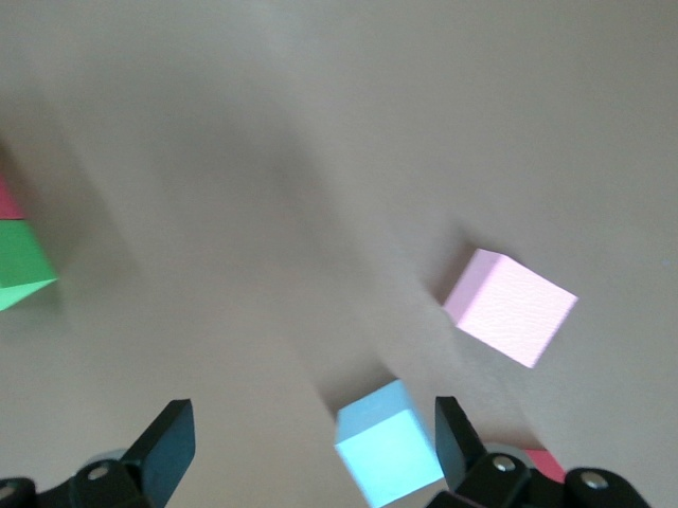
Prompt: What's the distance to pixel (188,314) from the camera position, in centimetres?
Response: 36.0 centimetres

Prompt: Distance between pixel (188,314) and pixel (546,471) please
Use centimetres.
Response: 32.5 centimetres

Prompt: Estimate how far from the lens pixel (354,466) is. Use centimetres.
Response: 30.5 centimetres

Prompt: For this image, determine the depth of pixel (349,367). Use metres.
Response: 0.358 metres

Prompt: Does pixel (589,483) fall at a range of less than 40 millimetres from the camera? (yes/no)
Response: no

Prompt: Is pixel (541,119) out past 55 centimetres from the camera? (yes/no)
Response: no

